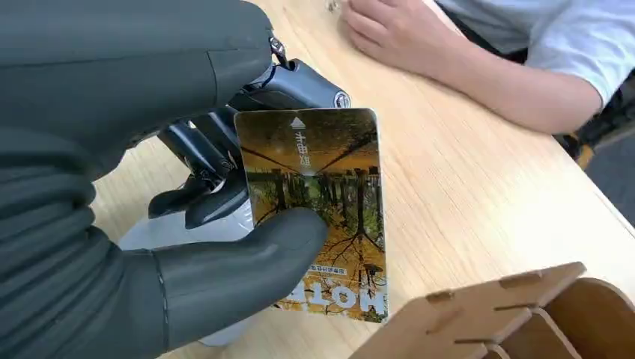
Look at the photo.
Give me the direct distance from the spot at [570, 99] to the spot at [564, 99]. (in mm)

7

Give me the range from the camera to the spot at [483, 60]. (in mm)

340

Give the depth of the spot at [570, 99] relative to the camera. (in mm)

342

